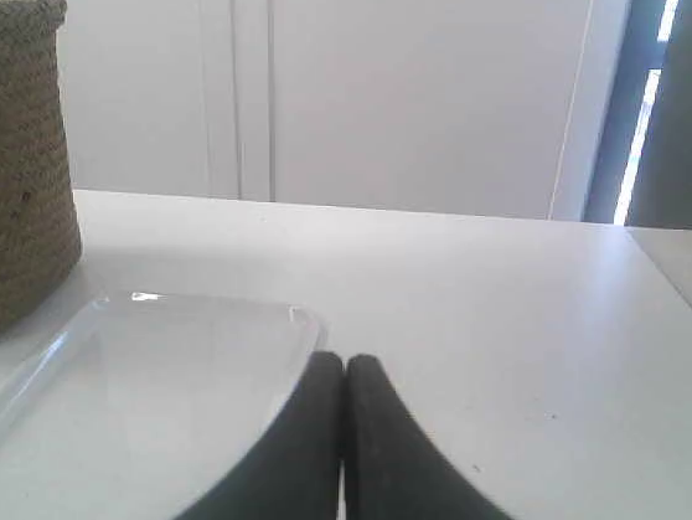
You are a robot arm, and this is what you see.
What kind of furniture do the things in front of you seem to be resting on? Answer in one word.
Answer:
Table
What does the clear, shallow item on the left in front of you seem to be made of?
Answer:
Clear plastic
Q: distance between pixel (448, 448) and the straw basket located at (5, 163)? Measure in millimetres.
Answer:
My estimate is 368 mm.
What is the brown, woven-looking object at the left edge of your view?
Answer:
A woven basket
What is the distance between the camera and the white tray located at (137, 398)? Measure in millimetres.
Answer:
The white tray located at (137, 398) sits about 421 mm away.
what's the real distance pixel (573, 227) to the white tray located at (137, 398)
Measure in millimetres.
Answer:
About 524 mm.
